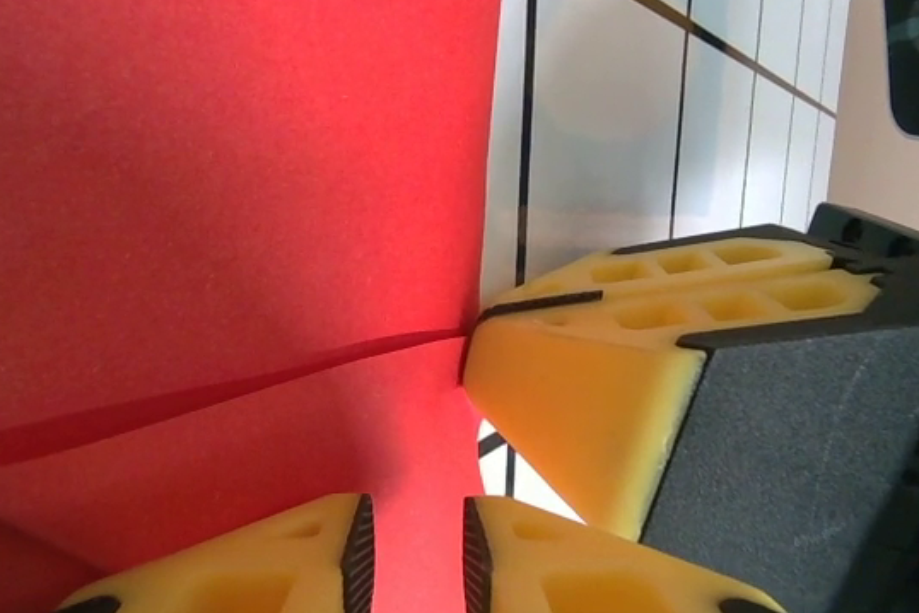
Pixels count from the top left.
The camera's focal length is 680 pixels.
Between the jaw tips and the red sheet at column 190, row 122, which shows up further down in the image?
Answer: the jaw tips
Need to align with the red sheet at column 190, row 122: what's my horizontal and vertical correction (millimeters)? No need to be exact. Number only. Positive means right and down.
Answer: -26, -55
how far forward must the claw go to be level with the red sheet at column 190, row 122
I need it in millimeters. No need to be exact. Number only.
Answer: 6
